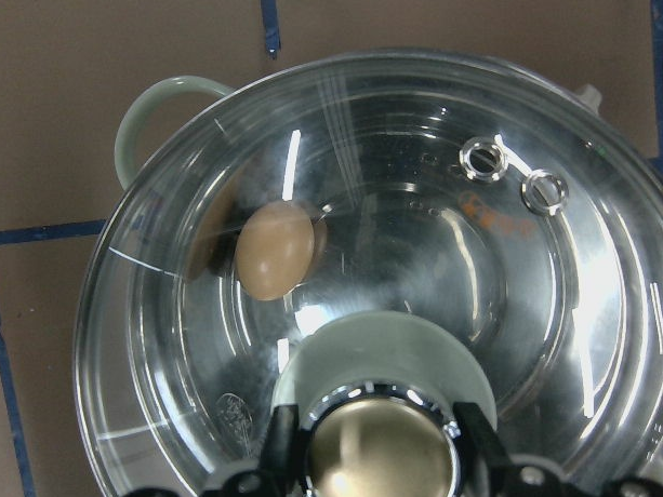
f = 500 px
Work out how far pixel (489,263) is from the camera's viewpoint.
282 millimeters

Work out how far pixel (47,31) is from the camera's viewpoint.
350 millimeters

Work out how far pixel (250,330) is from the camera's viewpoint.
279 millimeters

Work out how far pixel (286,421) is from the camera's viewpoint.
143 millimeters

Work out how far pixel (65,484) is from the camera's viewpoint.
393 millimeters

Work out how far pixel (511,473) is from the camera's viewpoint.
111 millimeters

